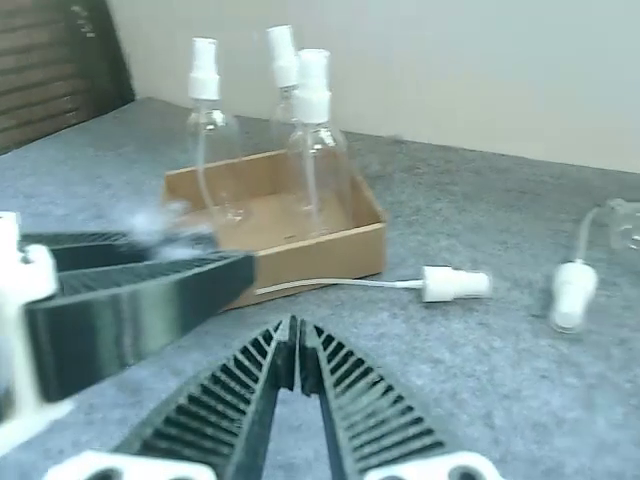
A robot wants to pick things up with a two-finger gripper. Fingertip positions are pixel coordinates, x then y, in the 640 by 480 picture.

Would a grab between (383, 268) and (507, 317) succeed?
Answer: No

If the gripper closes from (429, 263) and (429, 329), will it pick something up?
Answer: Yes

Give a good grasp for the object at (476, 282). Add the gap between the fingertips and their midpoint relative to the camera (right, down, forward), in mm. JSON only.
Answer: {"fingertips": [[452, 264], [460, 328]], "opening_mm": 59, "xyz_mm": [79, 34, 286]}

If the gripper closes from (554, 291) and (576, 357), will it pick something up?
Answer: No

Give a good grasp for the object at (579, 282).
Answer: [[530, 292], [608, 315]]

